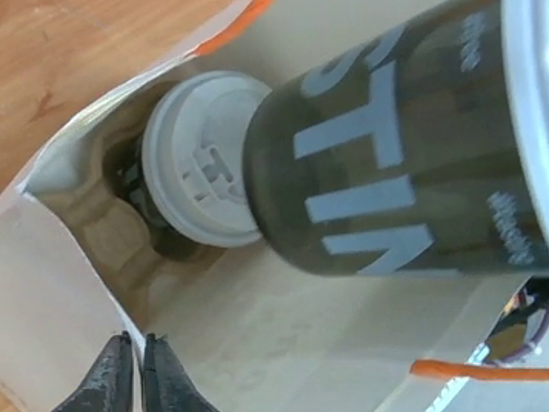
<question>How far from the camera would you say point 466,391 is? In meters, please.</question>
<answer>about 0.591 meters</answer>
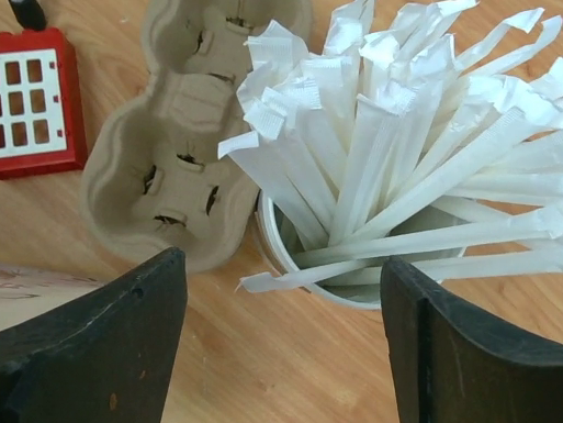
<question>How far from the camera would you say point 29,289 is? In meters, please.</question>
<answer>about 0.206 meters</answer>
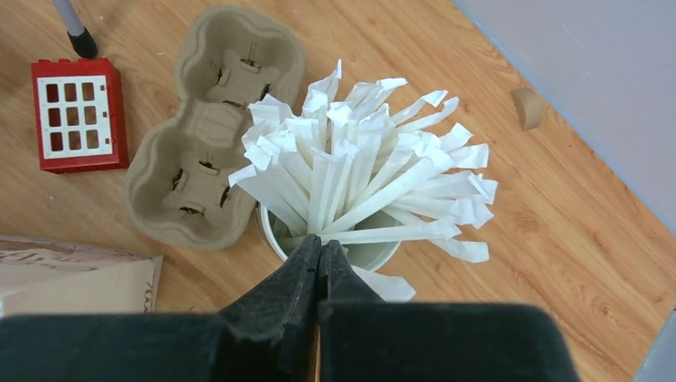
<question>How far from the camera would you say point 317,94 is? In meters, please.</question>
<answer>about 0.206 meters</answer>
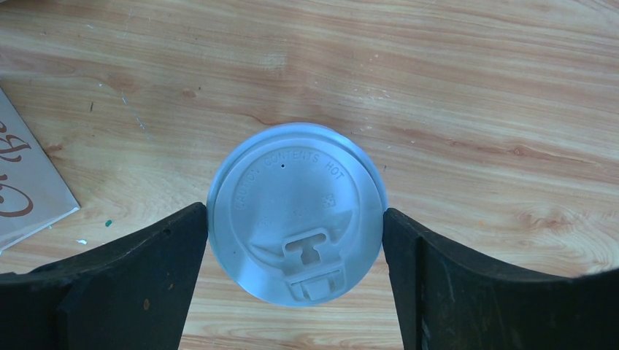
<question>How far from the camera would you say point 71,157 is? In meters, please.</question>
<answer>about 0.230 meters</answer>
